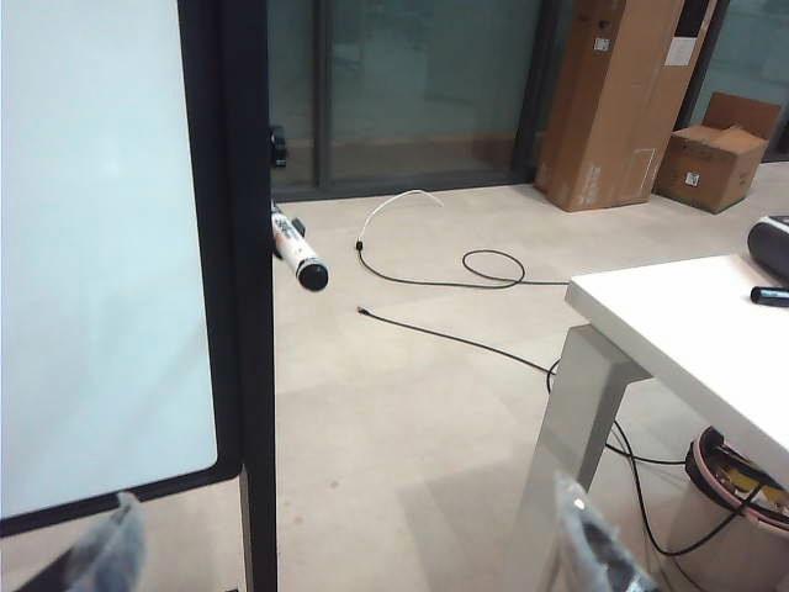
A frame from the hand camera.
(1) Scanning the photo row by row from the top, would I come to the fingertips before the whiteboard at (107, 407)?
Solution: No.
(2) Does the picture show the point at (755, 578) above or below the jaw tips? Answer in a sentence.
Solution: The point at (755, 578) appears below the jaw tips in the picture.
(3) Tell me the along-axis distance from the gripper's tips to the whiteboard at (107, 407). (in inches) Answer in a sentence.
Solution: Projected onto the approach axis, the distance from the fingertips to the whiteboard at (107, 407) comes to 7.1 in.
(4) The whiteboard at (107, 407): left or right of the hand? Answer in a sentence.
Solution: The whiteboard at (107, 407) lies to the gripper's left.
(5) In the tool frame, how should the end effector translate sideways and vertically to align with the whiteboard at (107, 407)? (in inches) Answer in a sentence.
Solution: The sideways and vertical offset from the gripper's axis to the whiteboard at (107, 407) is 6.6 in left and 5.8 in down.
